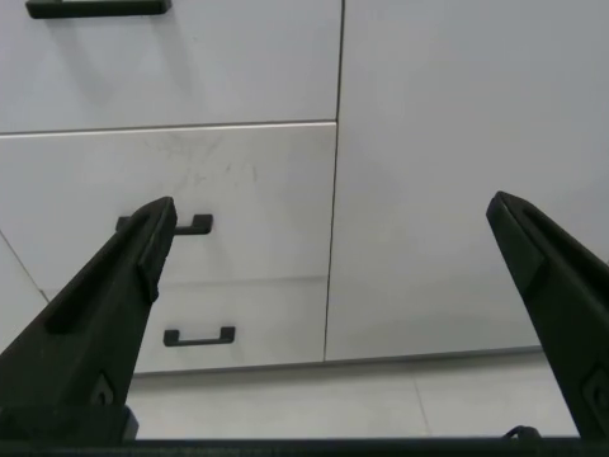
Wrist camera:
[INFO] est. distance the drawers located at (142, 172) to the spot at pixel (267, 372): 19 in.
[INFO] camera range gap the spot at pixel (267, 372) over the drawers located at (142, 172): 14 in.
[INFO] the spot at pixel (245, 93) depth (from camera): 15 in.
[INFO] dist the spot at pixel (434, 420) to the spot at pixel (213, 39): 27 in.
[INFO] the spot at pixel (213, 39) vs the spot at pixel (434, 420) farther: The spot at pixel (434, 420).
[INFO] closer to camera (the spot at pixel (8, 331) vs the spot at pixel (419, 169)): The spot at pixel (419, 169).
[INFO] the spot at pixel (288, 75) observed depth: 15 in.
[INFO] 3D dist the spot at pixel (419, 169) to the spot at pixel (8, 331): 23 in.
